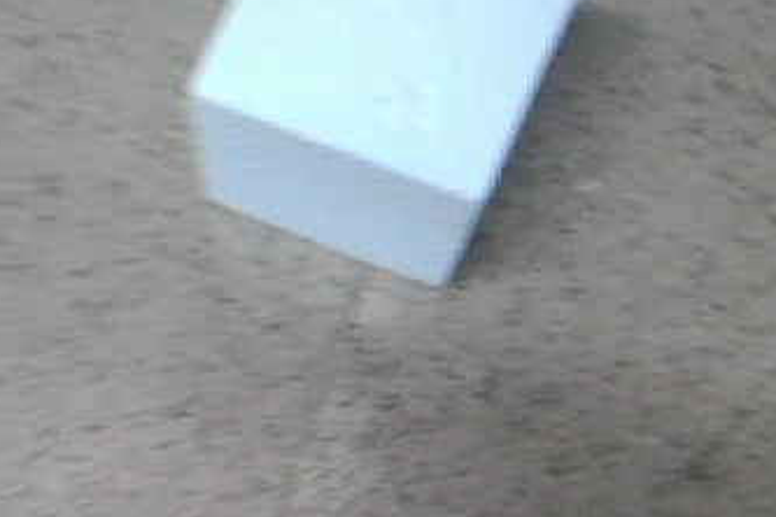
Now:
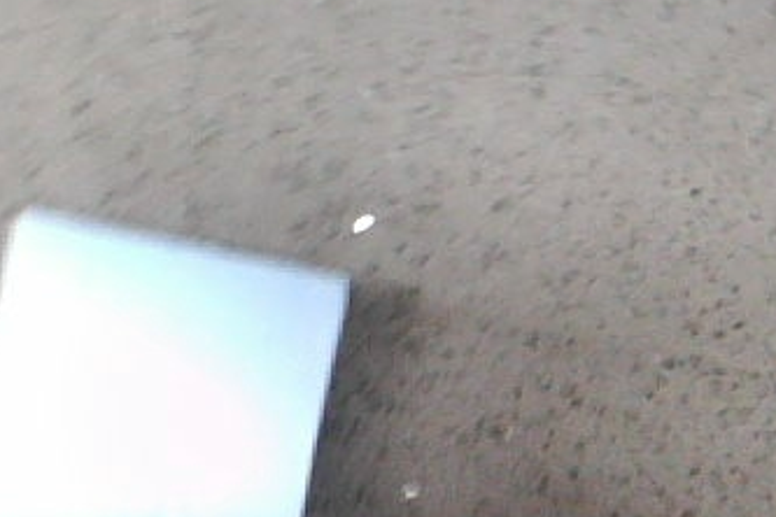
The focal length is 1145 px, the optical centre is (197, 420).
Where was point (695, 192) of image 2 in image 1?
out of view
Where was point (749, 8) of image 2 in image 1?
out of view
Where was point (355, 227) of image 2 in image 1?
out of view
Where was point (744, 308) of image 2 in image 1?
out of view
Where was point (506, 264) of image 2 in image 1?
out of view
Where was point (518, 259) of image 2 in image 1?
out of view
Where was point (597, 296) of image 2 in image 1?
out of view
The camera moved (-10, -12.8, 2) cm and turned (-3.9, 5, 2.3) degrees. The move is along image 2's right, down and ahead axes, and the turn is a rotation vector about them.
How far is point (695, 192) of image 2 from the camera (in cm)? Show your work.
Match in image 1: out of view, so can't triangulate
Depth: about 26.1 cm
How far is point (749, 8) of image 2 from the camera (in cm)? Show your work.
Match in image 1: out of view, so can't triangulate
Depth: about 26.4 cm
